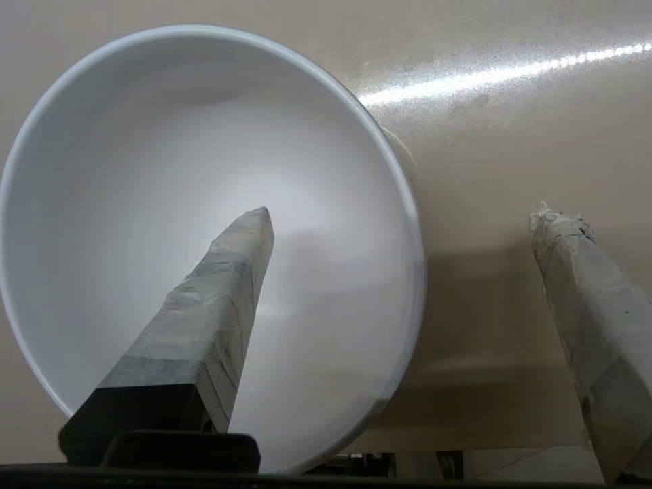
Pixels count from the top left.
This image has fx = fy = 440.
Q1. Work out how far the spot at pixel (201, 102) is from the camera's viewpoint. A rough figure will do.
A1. 14 cm

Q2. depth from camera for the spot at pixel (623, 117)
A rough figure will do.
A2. 15 cm

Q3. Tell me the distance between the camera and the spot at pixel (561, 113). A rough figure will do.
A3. 15 cm

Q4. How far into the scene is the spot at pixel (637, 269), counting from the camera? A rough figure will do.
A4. 15 cm

